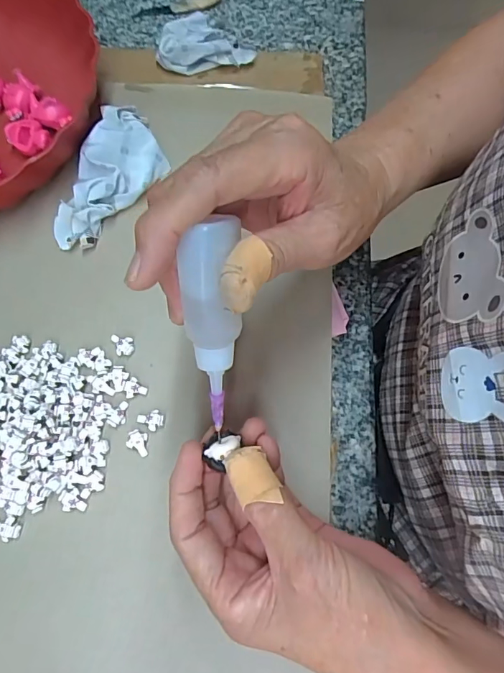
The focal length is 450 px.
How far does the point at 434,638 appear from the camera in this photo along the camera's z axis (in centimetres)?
18.1

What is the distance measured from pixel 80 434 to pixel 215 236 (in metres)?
0.171

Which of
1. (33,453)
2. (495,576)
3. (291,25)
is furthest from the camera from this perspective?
(291,25)

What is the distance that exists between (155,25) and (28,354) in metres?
0.335

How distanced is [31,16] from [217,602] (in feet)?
1.506

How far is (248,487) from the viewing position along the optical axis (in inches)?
7.74

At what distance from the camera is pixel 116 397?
0.285m

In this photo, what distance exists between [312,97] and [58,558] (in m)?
0.389

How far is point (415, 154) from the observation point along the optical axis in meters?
0.242

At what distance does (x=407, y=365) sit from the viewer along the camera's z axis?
11.02 inches

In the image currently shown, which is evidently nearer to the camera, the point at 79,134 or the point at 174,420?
the point at 174,420

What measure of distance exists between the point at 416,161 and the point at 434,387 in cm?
12.4

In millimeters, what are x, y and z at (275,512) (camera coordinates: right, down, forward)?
(10, 74, 189)

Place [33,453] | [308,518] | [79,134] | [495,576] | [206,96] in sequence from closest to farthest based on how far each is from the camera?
1. [495,576]
2. [308,518]
3. [33,453]
4. [79,134]
5. [206,96]

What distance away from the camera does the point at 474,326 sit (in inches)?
7.39

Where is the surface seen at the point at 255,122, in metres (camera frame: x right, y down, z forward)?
(0.001, -0.084, 0.175)

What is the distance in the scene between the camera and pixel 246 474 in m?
0.200

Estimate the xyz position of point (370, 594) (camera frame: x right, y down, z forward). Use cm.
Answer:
(4.7, 10.2, 17.7)

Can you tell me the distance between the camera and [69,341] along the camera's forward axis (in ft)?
0.976

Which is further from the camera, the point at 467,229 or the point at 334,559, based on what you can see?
the point at 467,229

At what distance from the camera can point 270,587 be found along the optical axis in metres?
0.189

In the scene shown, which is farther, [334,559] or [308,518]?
[308,518]

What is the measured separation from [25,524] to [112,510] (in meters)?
0.050
